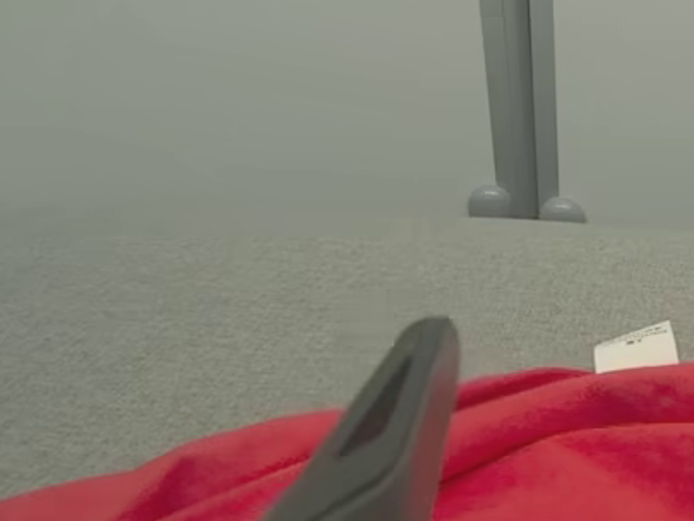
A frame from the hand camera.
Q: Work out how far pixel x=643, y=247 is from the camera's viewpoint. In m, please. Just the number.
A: 0.348
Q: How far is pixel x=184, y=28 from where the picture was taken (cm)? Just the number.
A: 77.6
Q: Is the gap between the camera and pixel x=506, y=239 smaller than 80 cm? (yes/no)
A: Yes
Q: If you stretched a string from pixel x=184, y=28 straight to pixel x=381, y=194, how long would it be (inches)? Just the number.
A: 8.2
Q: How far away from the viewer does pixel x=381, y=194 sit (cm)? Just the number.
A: 78.1
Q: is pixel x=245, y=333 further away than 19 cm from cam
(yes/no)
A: Yes
